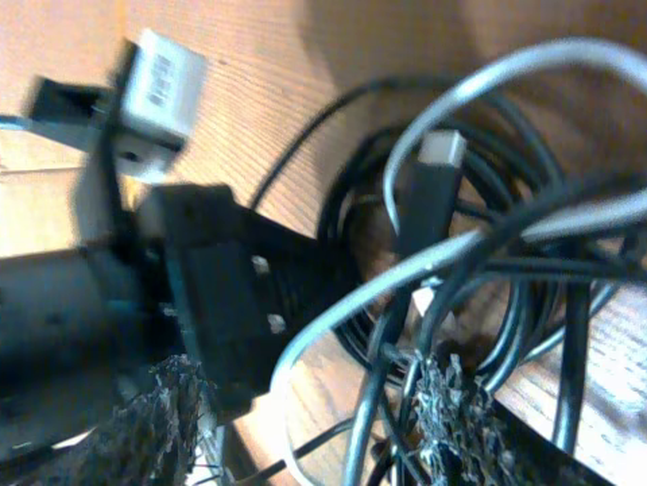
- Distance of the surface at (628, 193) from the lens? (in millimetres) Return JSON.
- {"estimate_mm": 103}
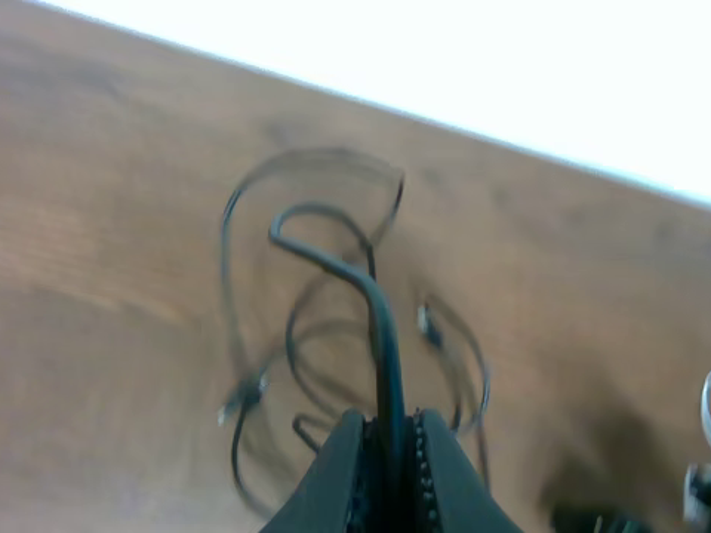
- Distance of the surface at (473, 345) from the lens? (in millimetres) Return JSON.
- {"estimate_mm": 494}
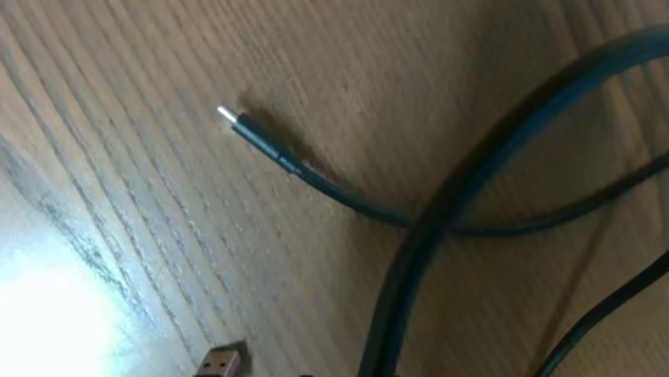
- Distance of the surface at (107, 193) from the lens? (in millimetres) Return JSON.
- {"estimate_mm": 195}
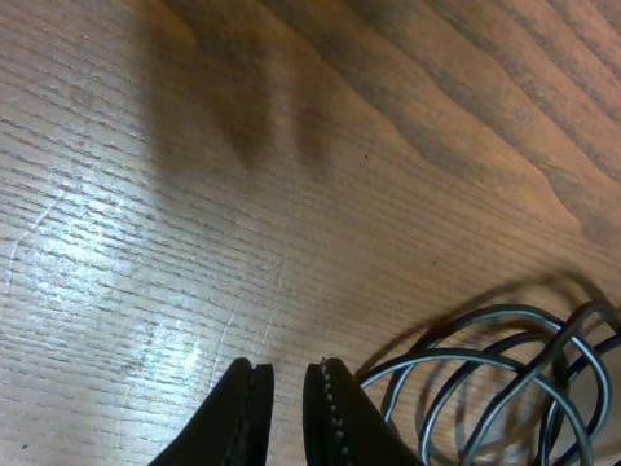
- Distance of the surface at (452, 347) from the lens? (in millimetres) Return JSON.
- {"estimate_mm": 171}
